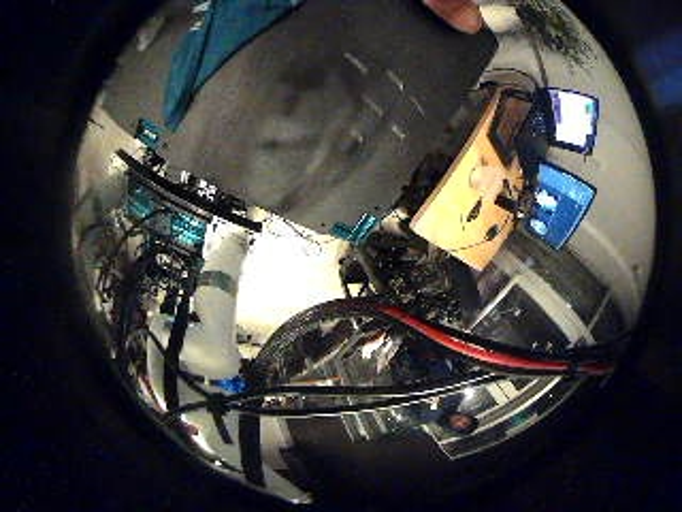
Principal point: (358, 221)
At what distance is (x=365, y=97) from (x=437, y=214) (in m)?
0.41

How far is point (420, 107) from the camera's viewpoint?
290 millimetres

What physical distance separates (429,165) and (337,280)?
4.806ft

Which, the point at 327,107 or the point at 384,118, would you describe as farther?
the point at 384,118

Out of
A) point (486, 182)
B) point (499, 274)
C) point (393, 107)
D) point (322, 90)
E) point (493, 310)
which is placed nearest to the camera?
point (322, 90)

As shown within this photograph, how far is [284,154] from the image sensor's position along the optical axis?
24.4 cm

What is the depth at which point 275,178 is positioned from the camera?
255 mm

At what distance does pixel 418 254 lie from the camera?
152.4 cm

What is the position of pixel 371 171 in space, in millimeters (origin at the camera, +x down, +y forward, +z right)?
(-91, 323, 18)

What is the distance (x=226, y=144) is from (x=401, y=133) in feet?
1.07

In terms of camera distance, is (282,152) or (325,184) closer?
(282,152)

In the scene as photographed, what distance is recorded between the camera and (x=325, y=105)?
0.23 metres

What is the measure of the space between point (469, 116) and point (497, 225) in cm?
71.6

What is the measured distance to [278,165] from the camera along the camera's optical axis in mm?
248

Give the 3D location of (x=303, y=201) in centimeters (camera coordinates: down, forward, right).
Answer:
(-2.8, 29.8, -11.5)

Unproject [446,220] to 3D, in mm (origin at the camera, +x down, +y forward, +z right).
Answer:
(17, 537, 300)

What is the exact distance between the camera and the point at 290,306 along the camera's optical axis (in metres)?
1.58

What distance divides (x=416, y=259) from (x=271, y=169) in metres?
1.57

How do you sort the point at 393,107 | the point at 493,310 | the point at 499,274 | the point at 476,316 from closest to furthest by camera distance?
the point at 393,107
the point at 476,316
the point at 493,310
the point at 499,274

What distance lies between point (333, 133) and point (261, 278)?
5.026ft

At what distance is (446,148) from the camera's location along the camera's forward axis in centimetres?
60.3

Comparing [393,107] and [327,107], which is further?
[393,107]

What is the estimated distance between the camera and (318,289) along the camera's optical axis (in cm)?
161.2
